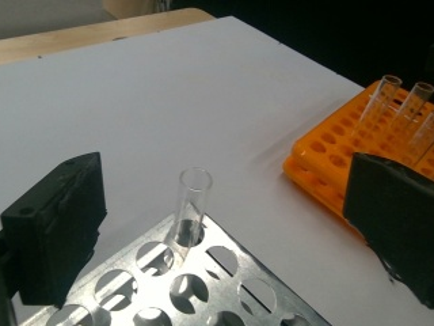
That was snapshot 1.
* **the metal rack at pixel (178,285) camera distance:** 5.4 in
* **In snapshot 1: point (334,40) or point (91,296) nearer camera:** Point (91,296)
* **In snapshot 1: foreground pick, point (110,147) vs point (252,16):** Point (110,147)
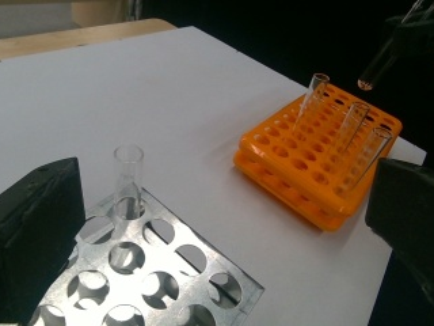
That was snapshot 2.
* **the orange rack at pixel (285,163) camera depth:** 11.3 in
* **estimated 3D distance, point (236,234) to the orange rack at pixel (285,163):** 3.2 in
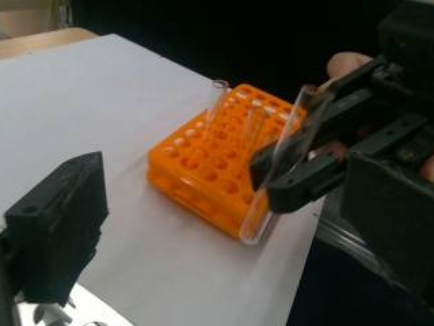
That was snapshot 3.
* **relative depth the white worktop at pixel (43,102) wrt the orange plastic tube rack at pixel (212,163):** 2.7 in
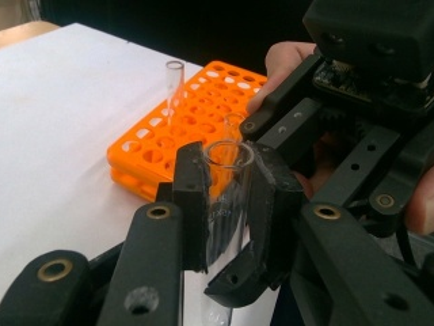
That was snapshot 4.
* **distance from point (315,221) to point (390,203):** 1.8 in
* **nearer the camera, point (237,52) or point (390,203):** Point (390,203)
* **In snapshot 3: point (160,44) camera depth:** 50.8 in
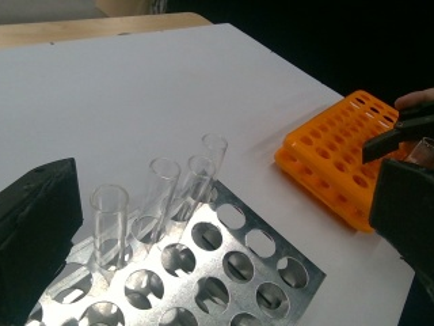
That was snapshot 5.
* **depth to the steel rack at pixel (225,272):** 6.1 in
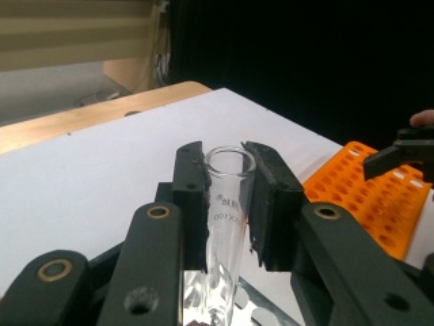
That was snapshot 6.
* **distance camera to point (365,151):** 19.1 in
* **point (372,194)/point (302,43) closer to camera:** Point (372,194)
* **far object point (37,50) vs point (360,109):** Point (37,50)
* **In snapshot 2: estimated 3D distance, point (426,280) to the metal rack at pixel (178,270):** 4.2 in
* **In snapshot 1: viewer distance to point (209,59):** 18.1 in
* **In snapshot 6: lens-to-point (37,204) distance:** 12.5 in
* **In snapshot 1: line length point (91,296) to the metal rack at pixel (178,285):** 1.5 in
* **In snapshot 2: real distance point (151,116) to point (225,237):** 7.2 in
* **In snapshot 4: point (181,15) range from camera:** 43.0 in
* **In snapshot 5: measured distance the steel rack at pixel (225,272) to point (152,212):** 2.0 in
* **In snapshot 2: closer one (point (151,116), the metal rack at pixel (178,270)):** The metal rack at pixel (178,270)
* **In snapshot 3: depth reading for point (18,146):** 11.7 in
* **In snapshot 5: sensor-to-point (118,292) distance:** 5.1 in
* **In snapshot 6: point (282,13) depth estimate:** 47.2 in
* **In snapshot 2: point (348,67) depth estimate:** 39.9 in
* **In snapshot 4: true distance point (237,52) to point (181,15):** 10.4 in
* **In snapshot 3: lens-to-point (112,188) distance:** 11.5 in
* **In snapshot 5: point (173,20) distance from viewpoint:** 24.4 in
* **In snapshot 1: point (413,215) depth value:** 3.0 in
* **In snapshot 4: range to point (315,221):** 2.8 in
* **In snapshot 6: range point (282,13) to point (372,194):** 40.7 in
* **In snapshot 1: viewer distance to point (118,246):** 8.5 in
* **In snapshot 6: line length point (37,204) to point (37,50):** 55.4 in
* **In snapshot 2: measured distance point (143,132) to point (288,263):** 8.1 in
